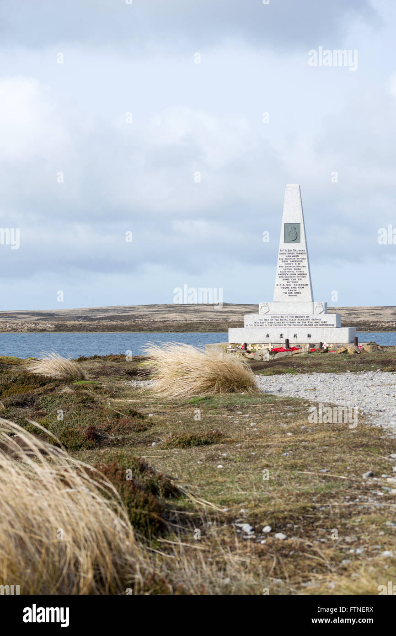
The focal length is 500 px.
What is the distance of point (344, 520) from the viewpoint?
487cm

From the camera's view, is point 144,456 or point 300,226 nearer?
point 144,456

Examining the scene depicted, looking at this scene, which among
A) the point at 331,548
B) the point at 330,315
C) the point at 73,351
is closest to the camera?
the point at 331,548

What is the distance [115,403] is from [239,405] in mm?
3623

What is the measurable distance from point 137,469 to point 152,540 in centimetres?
152

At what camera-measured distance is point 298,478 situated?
6.14 metres

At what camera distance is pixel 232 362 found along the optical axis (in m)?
14.6

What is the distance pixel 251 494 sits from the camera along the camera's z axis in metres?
5.70

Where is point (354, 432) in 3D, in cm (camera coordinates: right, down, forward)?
(264, 193, 840)

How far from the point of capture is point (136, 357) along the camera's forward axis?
28.7m

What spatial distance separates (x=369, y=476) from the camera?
6.10 metres

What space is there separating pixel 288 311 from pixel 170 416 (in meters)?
16.2

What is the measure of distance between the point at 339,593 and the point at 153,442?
5806mm

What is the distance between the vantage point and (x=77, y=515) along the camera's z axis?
154 inches

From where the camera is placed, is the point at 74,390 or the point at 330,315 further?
the point at 330,315

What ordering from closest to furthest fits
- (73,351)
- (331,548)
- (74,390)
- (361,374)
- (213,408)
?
(331,548) < (213,408) < (74,390) < (361,374) < (73,351)

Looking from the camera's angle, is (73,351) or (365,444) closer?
(365,444)

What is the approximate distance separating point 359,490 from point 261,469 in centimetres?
143

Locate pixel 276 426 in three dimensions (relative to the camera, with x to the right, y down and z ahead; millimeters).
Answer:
(1492, 2055, 9391)

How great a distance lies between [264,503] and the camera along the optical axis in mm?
5406

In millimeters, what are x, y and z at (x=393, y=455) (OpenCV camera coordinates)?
(2735, 1916, 6945)

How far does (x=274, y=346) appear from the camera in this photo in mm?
26109

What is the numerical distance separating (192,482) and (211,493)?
552mm
